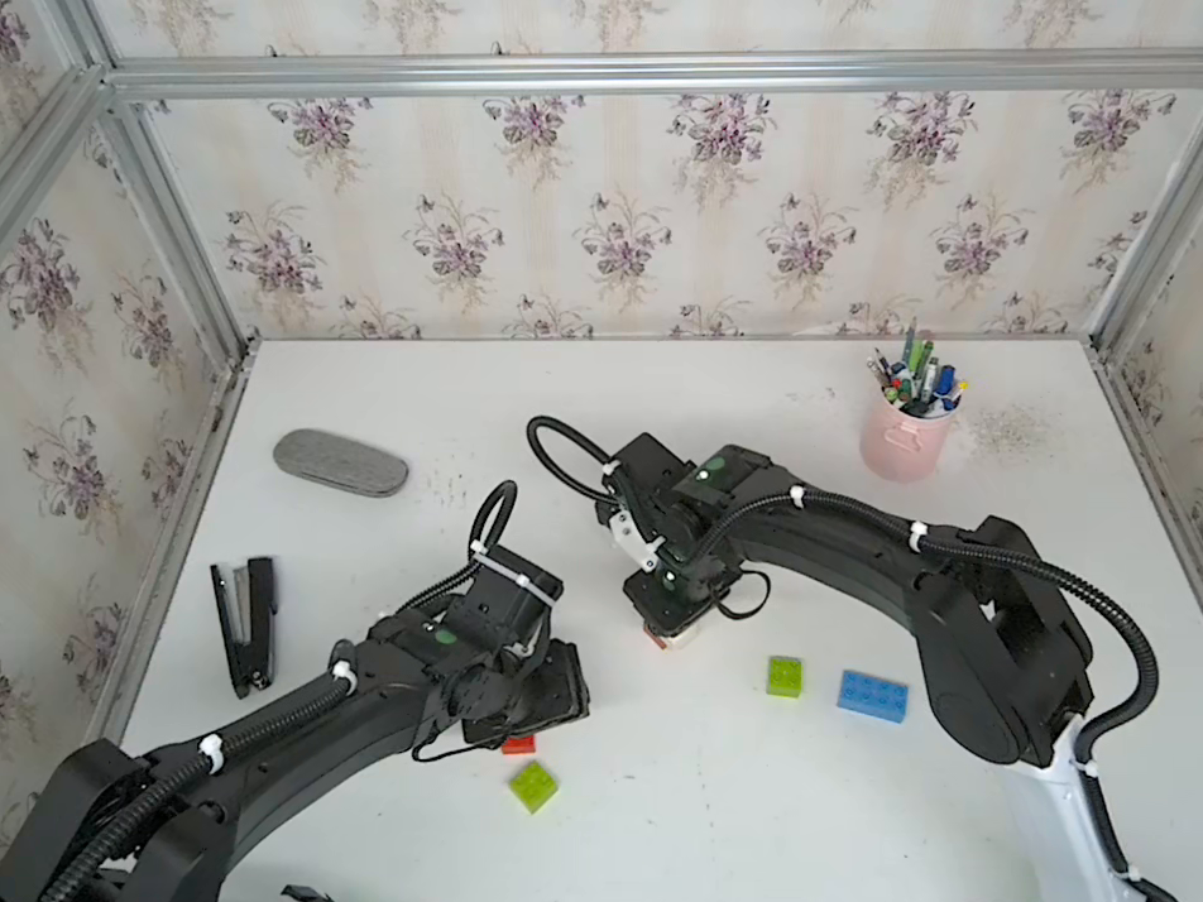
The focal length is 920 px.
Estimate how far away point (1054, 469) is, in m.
1.10
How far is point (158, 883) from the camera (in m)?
0.41
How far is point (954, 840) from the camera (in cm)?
83.3
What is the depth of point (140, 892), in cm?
41.0
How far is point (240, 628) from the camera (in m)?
0.94
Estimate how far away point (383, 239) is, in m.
1.14
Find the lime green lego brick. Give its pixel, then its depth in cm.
(533, 786), 84.0 cm
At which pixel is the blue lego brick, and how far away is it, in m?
(858, 691), 0.897 m
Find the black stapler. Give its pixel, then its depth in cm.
(248, 591), 95.5 cm
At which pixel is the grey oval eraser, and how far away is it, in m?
(335, 459), 1.046 m
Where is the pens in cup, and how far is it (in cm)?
(918, 385), 105.8 cm
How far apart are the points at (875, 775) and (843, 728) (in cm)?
5.1
